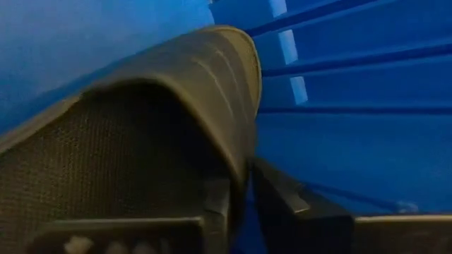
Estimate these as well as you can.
Operator check: the black slide located at (141, 106) left or right of TCP?
Answer:
left
What is the remaining forward travel for the fingers to reach the black slide located at (141, 106)? Answer in inches. Roughly is fine.
Answer:
about 1 inch
Which way in the onboard image, up or down, gets the tool pointing at the black slide located at (141, 106)?
Answer:
up
